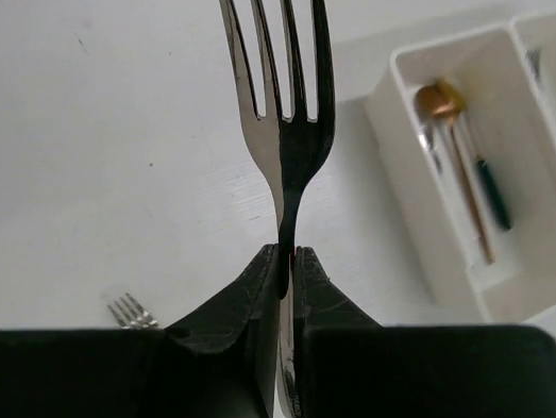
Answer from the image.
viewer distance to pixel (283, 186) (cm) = 13
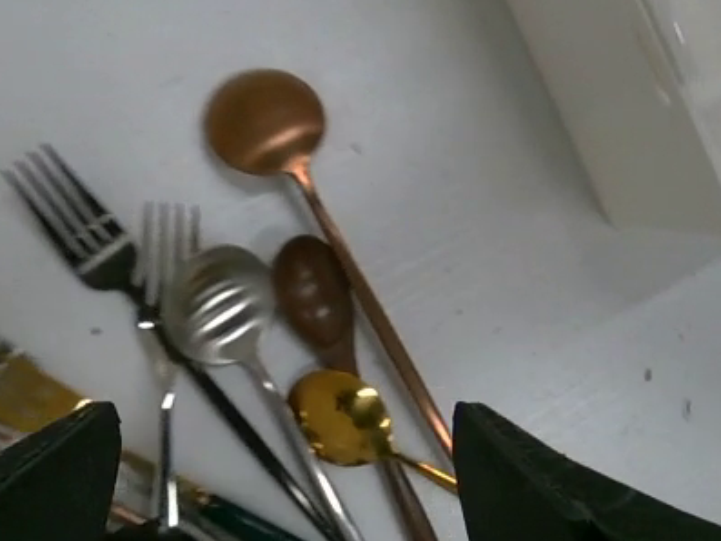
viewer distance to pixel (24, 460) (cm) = 10
